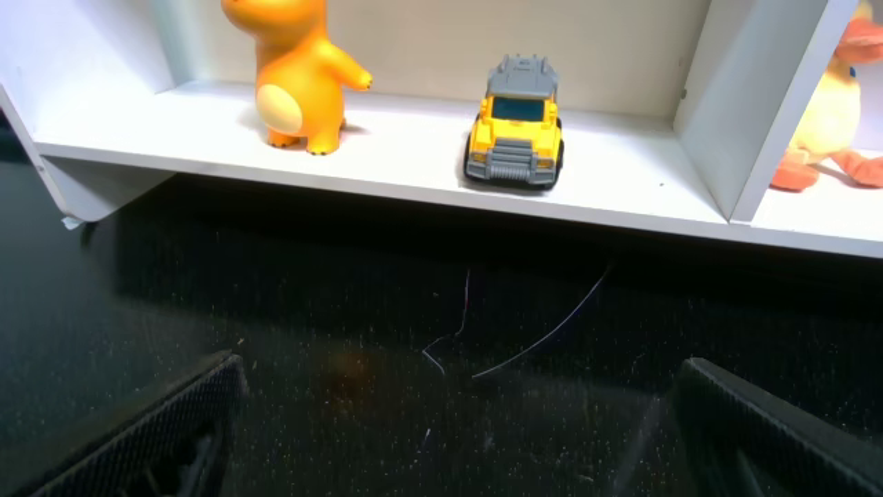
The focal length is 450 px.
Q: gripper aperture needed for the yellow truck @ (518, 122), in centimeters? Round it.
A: ~5 cm
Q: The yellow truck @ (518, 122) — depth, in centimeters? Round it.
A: ~27 cm
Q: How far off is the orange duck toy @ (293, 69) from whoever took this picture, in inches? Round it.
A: ~12 in
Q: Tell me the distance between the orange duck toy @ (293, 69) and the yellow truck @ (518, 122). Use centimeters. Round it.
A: ~16 cm
